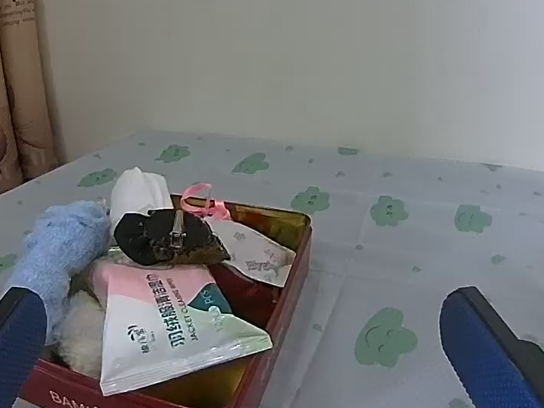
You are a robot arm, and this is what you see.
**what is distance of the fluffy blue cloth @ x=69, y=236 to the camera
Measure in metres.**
Maybe 0.285 metres.

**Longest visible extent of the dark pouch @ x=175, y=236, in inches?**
About 2.6 inches, I think.

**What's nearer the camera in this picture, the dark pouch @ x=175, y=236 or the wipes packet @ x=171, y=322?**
I'd say the wipes packet.

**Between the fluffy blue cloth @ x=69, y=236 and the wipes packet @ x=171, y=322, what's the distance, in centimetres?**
I get 9.4 centimetres.

